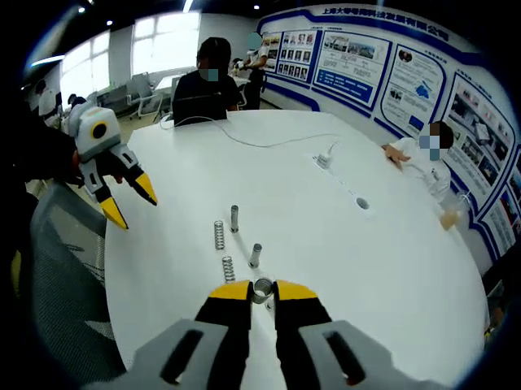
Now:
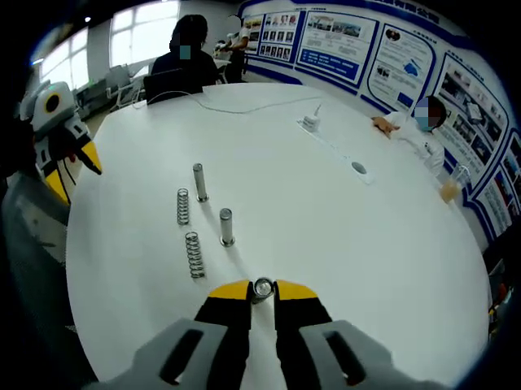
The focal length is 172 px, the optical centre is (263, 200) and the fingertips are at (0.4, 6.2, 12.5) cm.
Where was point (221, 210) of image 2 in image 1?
[254, 245]
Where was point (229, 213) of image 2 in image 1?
[260, 247]
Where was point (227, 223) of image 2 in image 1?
[257, 254]
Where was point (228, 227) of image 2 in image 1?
[257, 256]
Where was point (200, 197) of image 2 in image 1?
[233, 228]
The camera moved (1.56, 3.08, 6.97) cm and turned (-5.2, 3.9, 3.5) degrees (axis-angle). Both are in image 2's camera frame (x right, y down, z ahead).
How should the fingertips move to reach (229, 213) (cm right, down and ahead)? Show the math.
Match in image 1: (260, 247)
Lens distortion: small
Corrected for the turn = (260, 247) rotated by (5.2, -3.9, -3.5) degrees = (251, 231)
Parallax in x = 251 - 229 = 22 px
Pixels from centre = 251 - 263 = -12 px
Depth = (focal length × move right - pixels from centre × move ahead) / parallax = (172 × 1.56 - (-12) × 6.97) / 22 = (268.32 - (-83.64)) / 22 = 351.96 / 22 = 16.0 cm
Right of the camera = (x - centre x) × depth / focal length = (229 - 263) × 16.0 / 172 = -3.2 cm
Down from the camera = (y - centre y) × depth / focal length = (213 - 200) × 16.0 / 172 = 1.2 cm
From the fingertips = (right, down, depth) - fingertips = (-3.2, 1.2, 16.0) - (0.4, 6.2, 12.5) = (-3.6, -5.0, 3.5) cm
Between the fingers? no
